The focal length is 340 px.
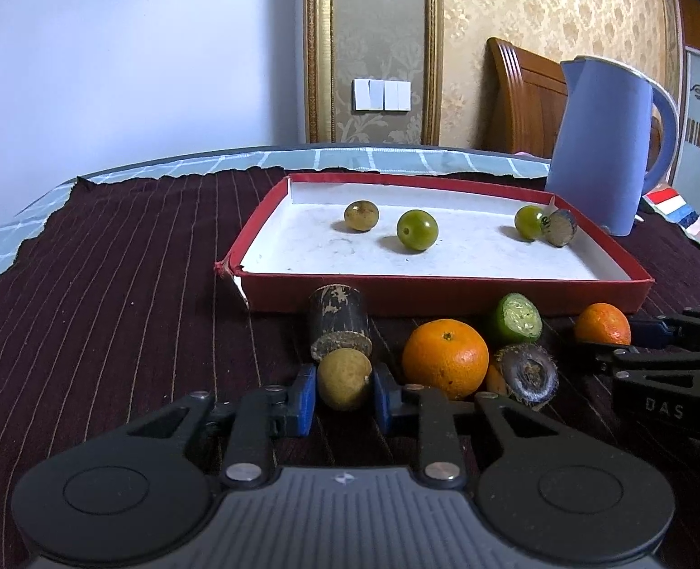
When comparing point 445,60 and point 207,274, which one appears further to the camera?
point 445,60

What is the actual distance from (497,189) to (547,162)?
40.0cm

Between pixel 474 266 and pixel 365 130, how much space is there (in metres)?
0.747

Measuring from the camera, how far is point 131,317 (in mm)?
203

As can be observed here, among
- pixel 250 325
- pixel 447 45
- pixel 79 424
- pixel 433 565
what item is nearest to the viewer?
pixel 433 565

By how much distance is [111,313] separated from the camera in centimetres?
20.5

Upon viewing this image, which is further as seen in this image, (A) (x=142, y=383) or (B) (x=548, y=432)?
(A) (x=142, y=383)

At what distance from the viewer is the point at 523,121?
3.078ft

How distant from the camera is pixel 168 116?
0.748m

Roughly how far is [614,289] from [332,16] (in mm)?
862

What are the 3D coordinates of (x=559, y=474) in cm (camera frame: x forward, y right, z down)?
(5.1, 4.3, 3.8)

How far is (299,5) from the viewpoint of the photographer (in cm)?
65.0

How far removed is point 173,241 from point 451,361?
0.272 m

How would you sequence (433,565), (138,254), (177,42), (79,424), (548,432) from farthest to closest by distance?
1. (177,42)
2. (138,254)
3. (79,424)
4. (548,432)
5. (433,565)

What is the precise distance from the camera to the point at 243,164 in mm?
513

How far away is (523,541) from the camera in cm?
3.7

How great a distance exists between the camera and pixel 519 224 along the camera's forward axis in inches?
11.83

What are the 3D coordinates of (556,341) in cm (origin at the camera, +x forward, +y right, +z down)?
(19.3, 13.7, 3.7)

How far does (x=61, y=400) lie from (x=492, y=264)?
1.072ft

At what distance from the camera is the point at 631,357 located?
123mm

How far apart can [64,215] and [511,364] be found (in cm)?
57.8

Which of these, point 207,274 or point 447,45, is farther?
point 447,45

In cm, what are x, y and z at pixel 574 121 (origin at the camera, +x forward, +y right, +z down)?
(33.2, 29.3, -21.4)
